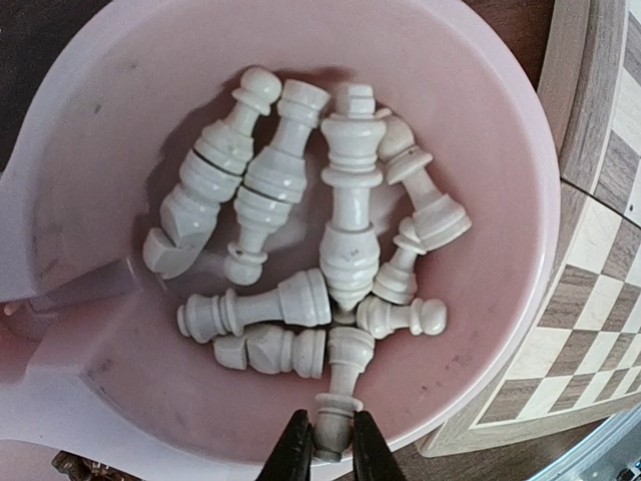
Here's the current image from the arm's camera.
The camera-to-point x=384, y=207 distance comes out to 9.7 centimetres.
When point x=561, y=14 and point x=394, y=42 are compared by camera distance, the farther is point x=561, y=14.
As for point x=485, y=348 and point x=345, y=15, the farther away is point x=485, y=348.
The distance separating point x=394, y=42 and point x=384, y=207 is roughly 4.7 centimetres.
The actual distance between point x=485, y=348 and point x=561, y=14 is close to 13.6 centimetres.
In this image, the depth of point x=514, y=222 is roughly 8.2 centimetres.
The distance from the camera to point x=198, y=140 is 7.7 centimetres.
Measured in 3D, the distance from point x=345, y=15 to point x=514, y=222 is 6.6 centimetres.
